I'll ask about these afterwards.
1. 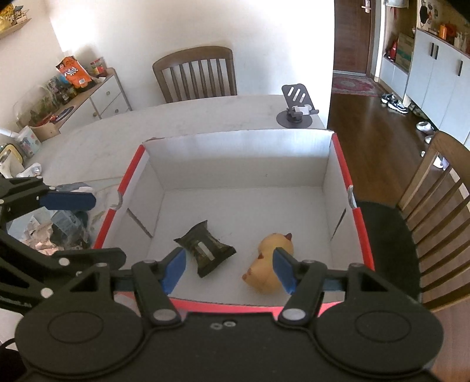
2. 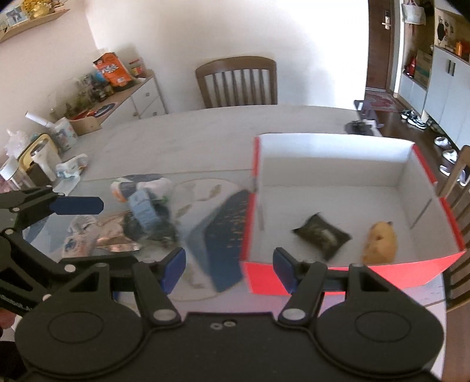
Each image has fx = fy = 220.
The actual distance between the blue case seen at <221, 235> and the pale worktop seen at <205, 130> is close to thirteen inches.
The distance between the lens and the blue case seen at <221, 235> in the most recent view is fourteen inches.
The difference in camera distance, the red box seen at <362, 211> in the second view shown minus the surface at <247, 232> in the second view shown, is four inches.
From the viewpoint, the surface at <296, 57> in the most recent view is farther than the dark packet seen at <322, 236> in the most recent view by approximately twenty-eight inches.
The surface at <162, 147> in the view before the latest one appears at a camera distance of twelve inches.
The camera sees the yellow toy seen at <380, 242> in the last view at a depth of nine inches.
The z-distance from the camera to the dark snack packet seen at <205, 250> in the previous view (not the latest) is eleven inches.
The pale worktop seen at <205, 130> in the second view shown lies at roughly twenty-two inches from the camera.
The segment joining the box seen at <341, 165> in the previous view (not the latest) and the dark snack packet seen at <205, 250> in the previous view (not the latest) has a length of eight inches.
